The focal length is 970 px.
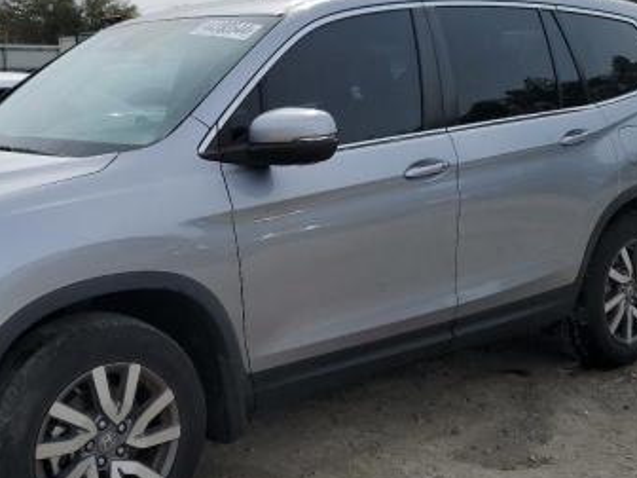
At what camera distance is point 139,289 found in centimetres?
299

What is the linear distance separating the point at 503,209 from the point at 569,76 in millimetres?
888

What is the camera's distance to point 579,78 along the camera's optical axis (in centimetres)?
467

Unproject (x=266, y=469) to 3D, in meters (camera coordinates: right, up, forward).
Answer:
(-0.20, -0.90, 3.76)

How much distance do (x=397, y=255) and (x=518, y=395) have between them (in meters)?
1.29

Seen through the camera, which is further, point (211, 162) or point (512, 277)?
point (512, 277)

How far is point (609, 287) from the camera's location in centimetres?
480

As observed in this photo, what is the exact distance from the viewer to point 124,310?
3.14 meters

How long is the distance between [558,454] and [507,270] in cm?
79

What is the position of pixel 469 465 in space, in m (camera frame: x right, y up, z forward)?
(0.59, -0.89, 3.85)

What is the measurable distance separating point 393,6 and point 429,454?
1.81 m

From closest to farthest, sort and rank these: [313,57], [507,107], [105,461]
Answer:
[105,461]
[313,57]
[507,107]

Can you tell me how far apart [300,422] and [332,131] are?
1572 millimetres

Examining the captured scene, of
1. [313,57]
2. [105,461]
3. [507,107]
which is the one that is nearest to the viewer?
[105,461]

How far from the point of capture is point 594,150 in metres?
4.58

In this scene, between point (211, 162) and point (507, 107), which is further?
point (507, 107)

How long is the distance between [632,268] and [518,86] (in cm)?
117

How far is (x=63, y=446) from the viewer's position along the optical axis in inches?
111

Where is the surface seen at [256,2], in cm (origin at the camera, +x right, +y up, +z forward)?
(-25, 94, 389)

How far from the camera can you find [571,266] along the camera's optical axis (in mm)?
4531

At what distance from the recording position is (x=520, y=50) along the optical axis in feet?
14.5

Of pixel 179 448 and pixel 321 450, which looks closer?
pixel 179 448

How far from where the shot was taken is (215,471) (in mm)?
3714
